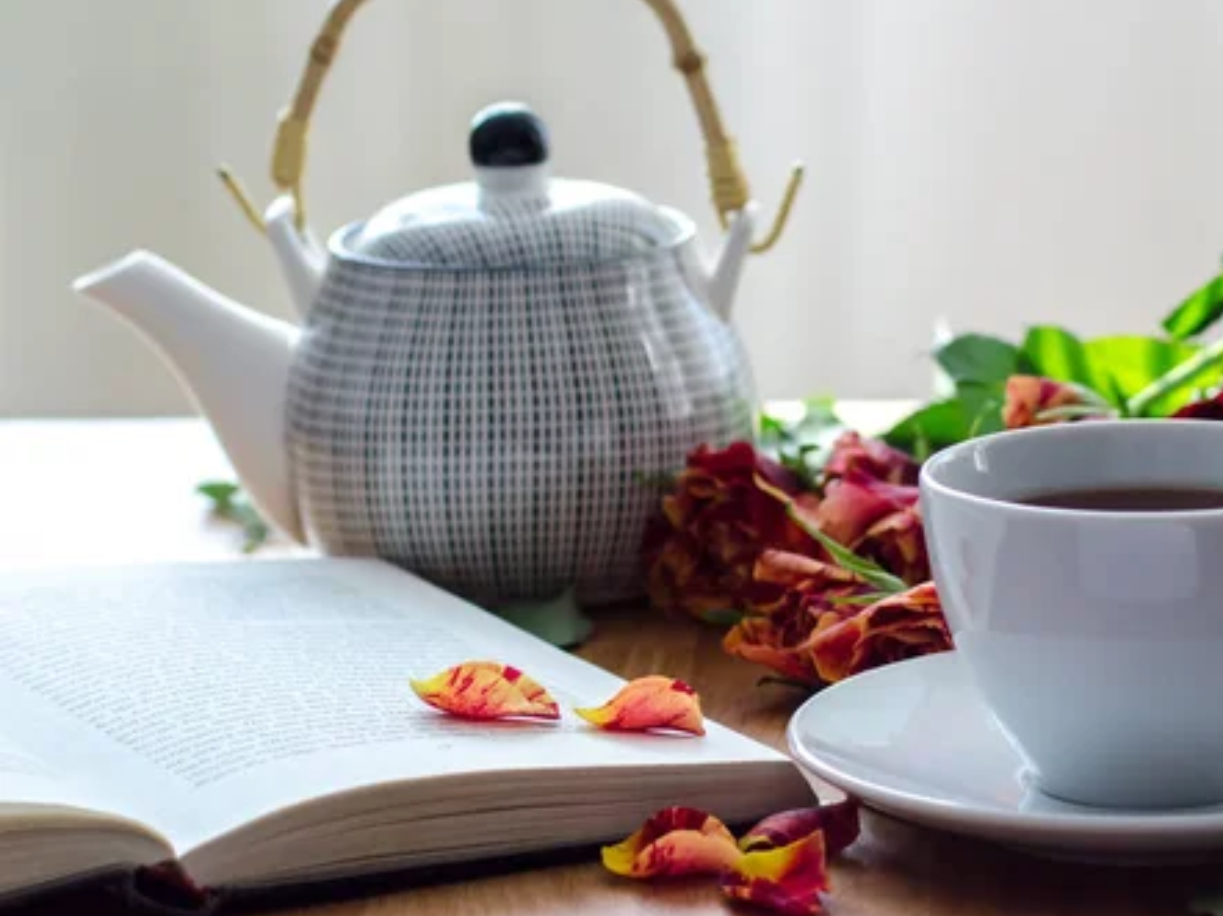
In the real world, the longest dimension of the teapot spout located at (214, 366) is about 9.2 cm.
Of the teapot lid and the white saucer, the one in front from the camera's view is the white saucer.
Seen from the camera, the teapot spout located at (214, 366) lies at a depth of 92.6 cm.
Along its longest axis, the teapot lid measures 9.4 cm.
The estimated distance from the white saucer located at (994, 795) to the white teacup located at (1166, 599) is 6.3 cm.
